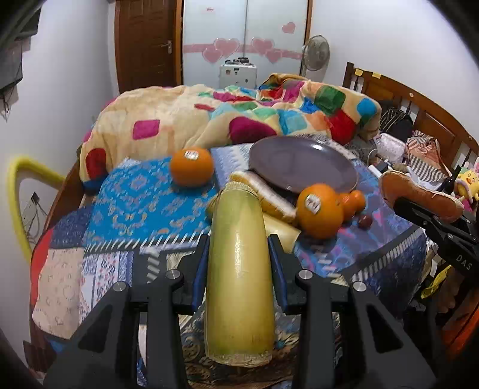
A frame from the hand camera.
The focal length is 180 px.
What is the distance between the larger orange at x=319, y=211 and the stickered orange at x=192, y=171, measured point to point?
A: 16.7 cm
B: 10.0 cm
C: 27.8 cm
Answer: A
The patterned blue cloth at x=141, y=203 or the patchwork blanket at x=227, y=120, farther from camera?
A: the patterned blue cloth
B: the patchwork blanket
Answer: B
How wide is the stickered orange at x=192, y=171, so I know how far to open the claw?
A: 11.6 cm
B: 6.2 cm
C: 3.3 cm
Answer: B
which is deeper the purple plate at x=299, y=162 or the larger orange at x=319, y=211
A: the larger orange
B: the purple plate
Answer: B
